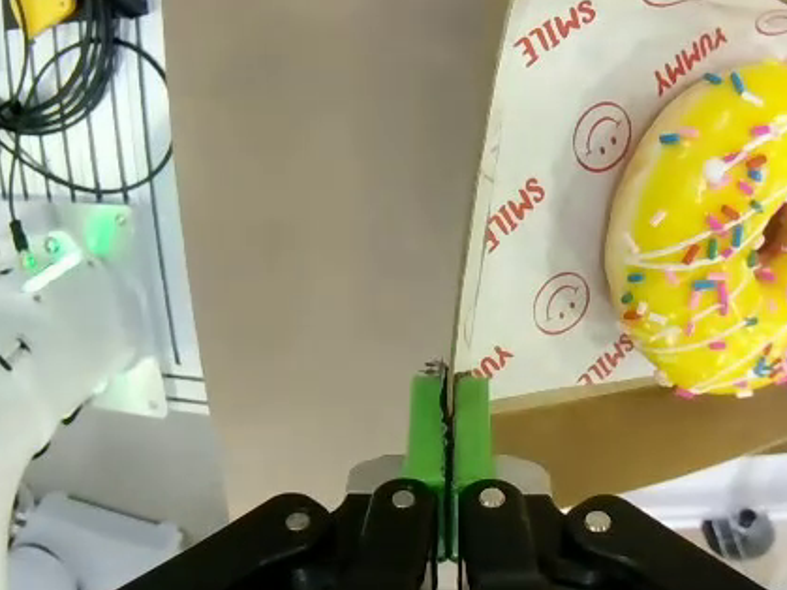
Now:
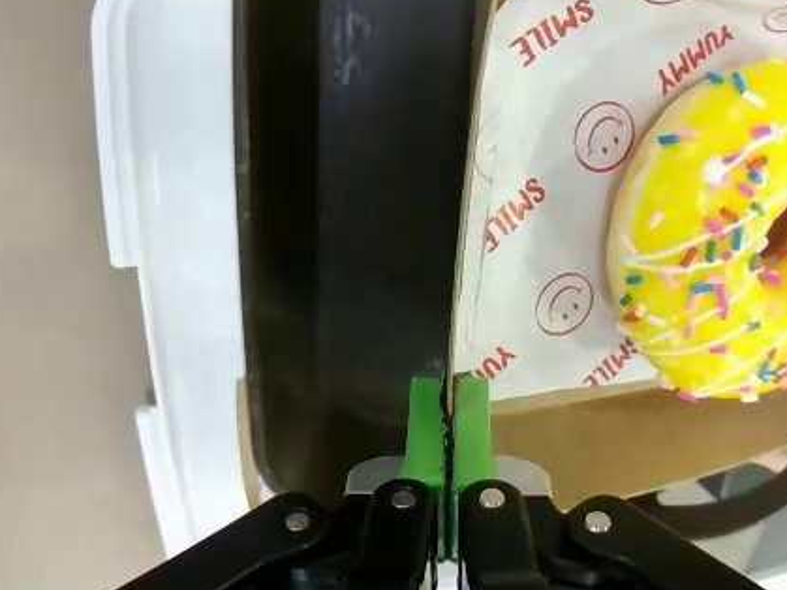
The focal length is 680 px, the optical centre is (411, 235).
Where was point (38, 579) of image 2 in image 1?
hidden
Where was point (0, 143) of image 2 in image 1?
[449, 21]
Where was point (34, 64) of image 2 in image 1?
out of view
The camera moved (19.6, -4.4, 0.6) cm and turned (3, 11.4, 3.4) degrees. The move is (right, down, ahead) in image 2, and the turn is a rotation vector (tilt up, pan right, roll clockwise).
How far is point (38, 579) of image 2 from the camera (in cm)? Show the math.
Same point in image 1: hidden, so can't triangulate
Estimated depth ≈ 48.2 cm
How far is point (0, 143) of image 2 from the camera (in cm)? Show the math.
Same point in image 1: (449, 21)
Lens distortion: too large to triangulate
Estimated depth ≈ 36.7 cm
